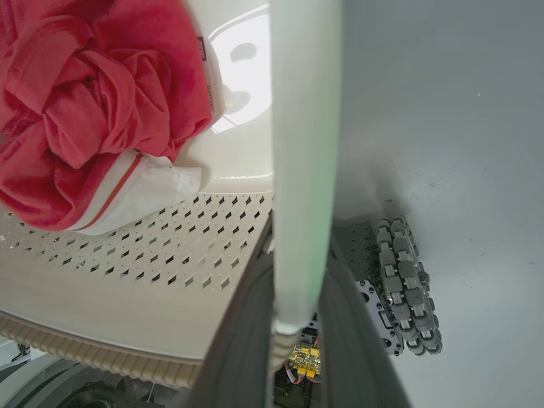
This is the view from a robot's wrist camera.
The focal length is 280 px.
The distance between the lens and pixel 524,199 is 38 centimeters.
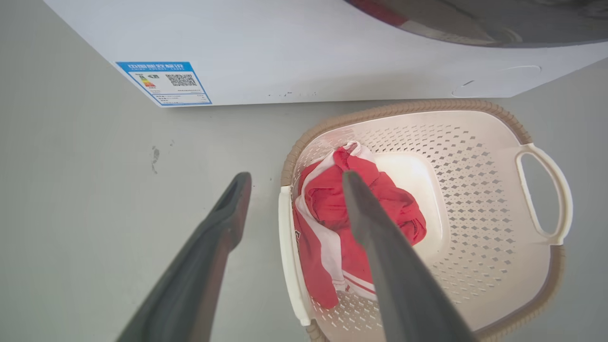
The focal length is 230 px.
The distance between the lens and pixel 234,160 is 39 centimeters.
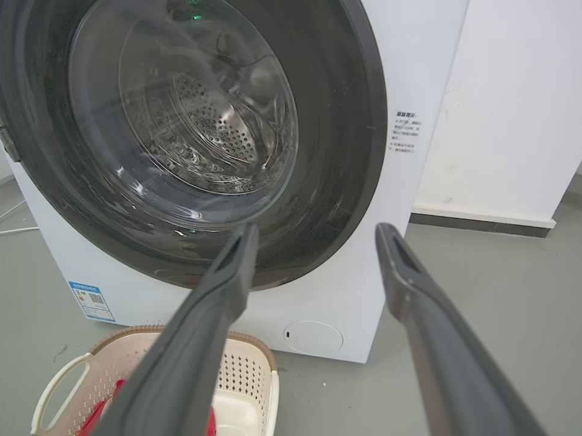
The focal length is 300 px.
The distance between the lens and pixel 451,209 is 106 centimeters.
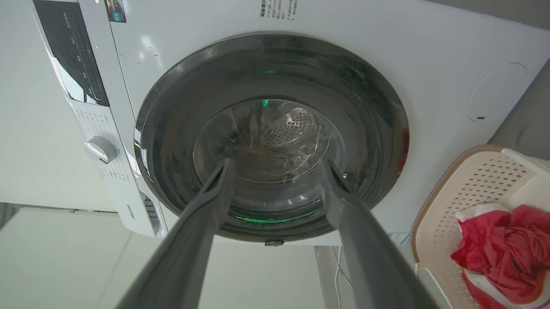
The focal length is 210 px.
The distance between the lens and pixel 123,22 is 29 centimeters.
